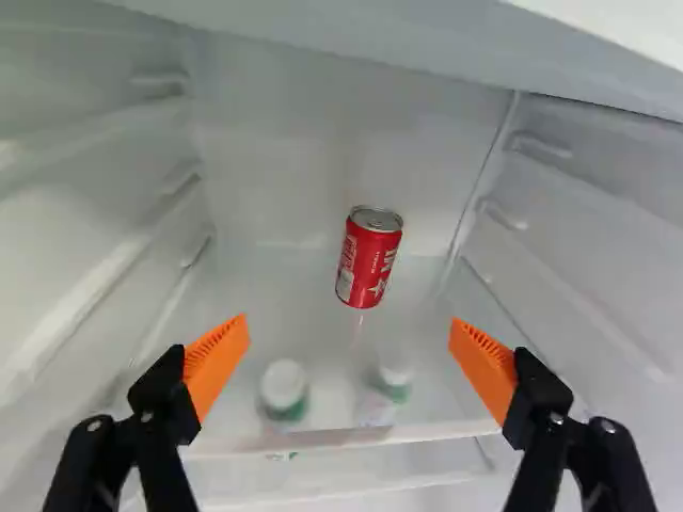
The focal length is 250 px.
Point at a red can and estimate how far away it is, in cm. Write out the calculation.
Position in the image: (368, 259)
Opposite edges: (359, 309), (377, 208)
Size in pixels = √((377 - 359)² + (309 - 208)²) = 103 px
Physical size ≈ 11.4 cm
Distance = focal length × physical size / size in pixels = 250 × 11.4 / 103 = 27.7 cm
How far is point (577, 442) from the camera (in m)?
0.099
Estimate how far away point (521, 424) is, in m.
0.110
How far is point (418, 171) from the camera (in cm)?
35.2
